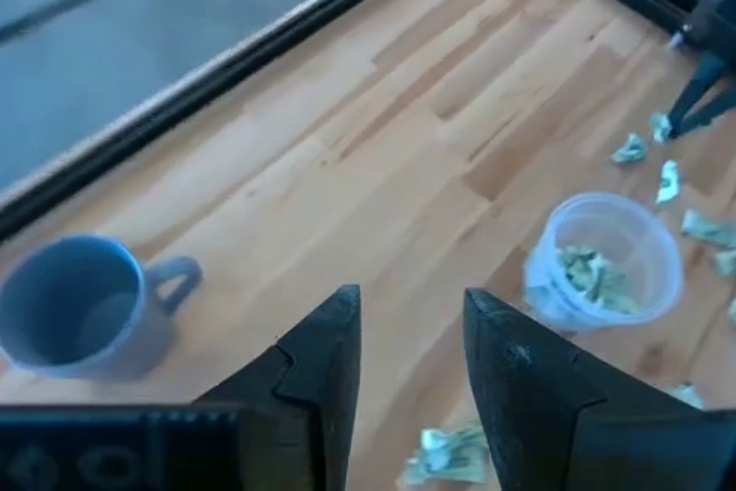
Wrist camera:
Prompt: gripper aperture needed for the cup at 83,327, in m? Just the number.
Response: 0.114

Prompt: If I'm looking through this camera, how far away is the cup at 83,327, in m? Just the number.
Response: 0.365

